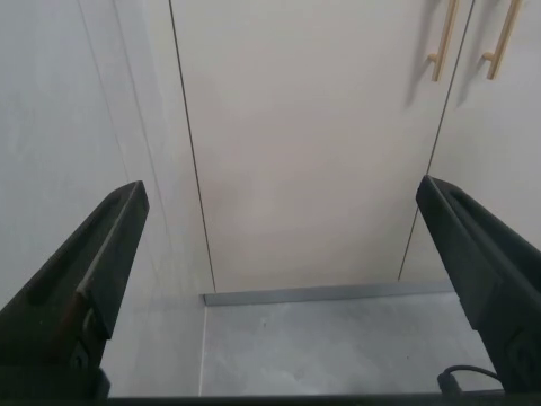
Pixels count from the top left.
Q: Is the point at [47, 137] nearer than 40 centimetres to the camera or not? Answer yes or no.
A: Yes
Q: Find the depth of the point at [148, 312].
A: Depth: 40.9 centimetres.
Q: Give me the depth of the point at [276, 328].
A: It's about 80.9 centimetres away.
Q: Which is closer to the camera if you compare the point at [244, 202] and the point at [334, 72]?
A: It looks like the point at [334, 72] is nearer.
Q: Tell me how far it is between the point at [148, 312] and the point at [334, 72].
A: 39.3 centimetres or so.
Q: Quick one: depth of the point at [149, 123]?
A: 42.8 centimetres.
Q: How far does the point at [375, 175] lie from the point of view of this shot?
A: Somewhere near 62.6 centimetres.
